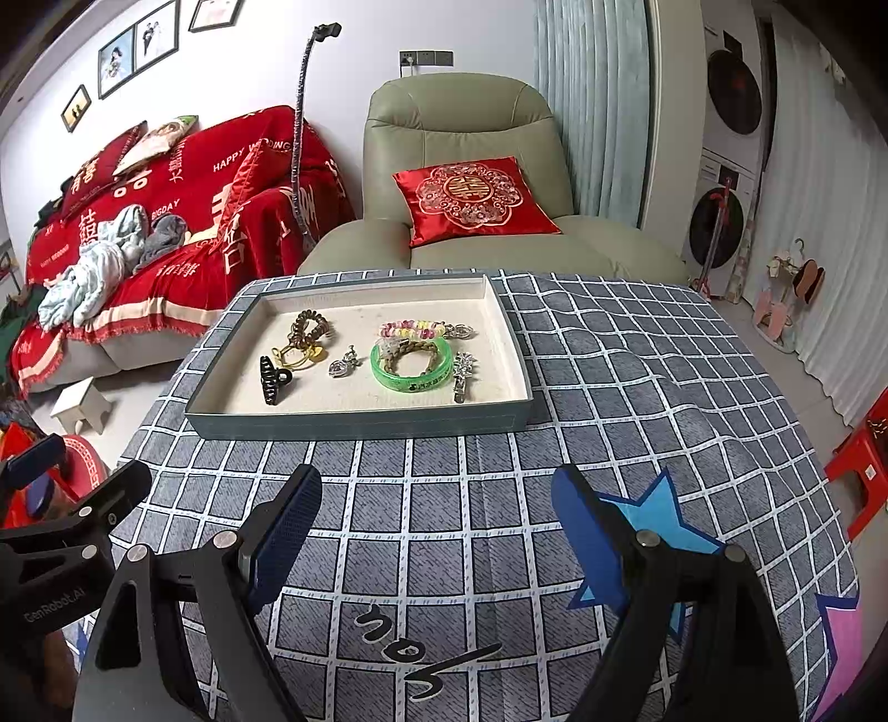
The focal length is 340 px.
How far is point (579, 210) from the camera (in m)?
1.160
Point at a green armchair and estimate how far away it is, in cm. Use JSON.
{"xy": [433, 119], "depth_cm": 97.5}
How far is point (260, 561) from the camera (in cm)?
6.5
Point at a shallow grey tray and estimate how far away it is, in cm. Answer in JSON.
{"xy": [266, 322], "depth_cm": 39.4}
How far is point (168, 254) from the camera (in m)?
0.999
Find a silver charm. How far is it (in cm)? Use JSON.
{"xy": [340, 369], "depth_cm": 30.8}
